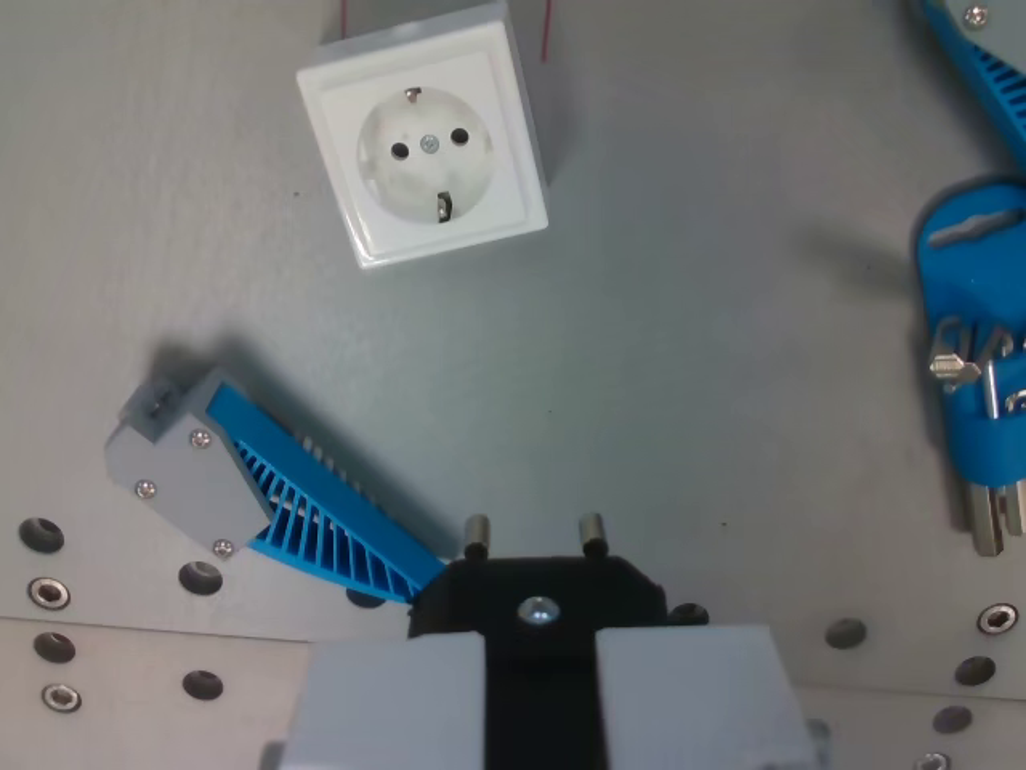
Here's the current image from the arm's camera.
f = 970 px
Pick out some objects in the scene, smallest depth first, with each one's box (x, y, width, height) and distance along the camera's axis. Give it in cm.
1. white power socket: [298, 2, 250, 264], 29.8 cm
2. blue hex key set: [915, 180, 111, 377], 34.7 cm

